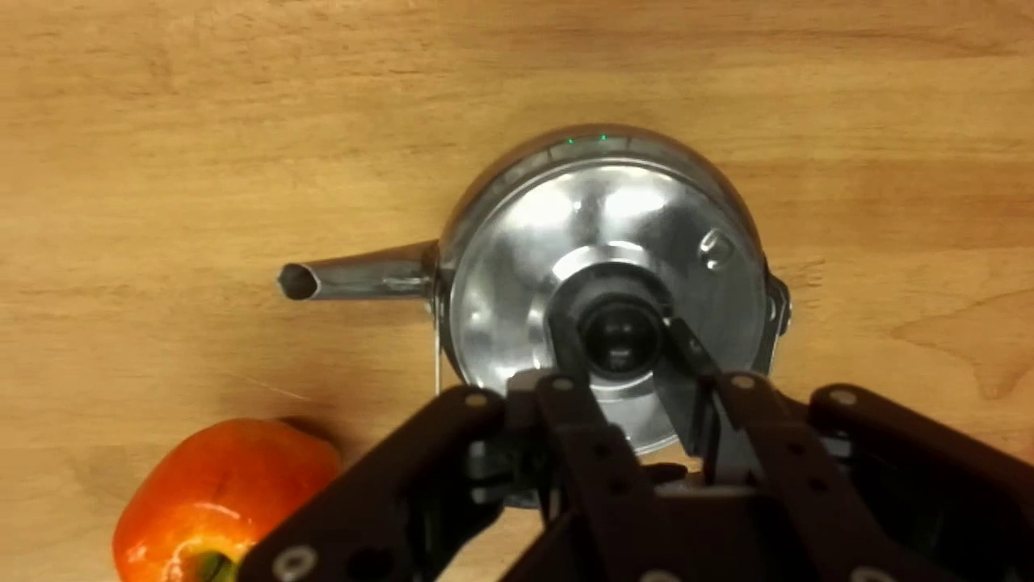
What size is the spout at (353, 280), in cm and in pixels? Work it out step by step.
Physical size ≈ 4.7 cm
Edge pixels: (283, 292), (434, 267)
Size in pixels = √((434 − 283)² + (292 − 267)²) = 153 px
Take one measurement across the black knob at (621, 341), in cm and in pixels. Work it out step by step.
Physical size ≈ 2.2 cm
Edge pixels: (615, 298), (627, 378)
Size in pixels = √((627 − 615)² + (378 − 298)²) = 81 px
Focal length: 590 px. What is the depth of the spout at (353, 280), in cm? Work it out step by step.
Depth = focal length × physical size ÷ size in pixels = 590 × 4.7 ÷ 153 = 18.1 cm
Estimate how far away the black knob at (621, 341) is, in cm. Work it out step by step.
Depth = focal length × physical size ÷ size in pixels = 590 × 2.2 ÷ 81 = 16.0 cm
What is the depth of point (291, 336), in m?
0.264
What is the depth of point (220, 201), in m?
0.247
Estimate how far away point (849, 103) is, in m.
0.235
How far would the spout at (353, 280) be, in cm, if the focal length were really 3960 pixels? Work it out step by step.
Depth = focal length × physical size ÷ size in pixels = 3960 × 4.7 ÷ 153 = 121.6 cm
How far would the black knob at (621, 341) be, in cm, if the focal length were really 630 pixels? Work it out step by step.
Depth = focal length × physical size ÷ size in pixels = 630 × 2.2 ÷ 81 = 17.1 cm
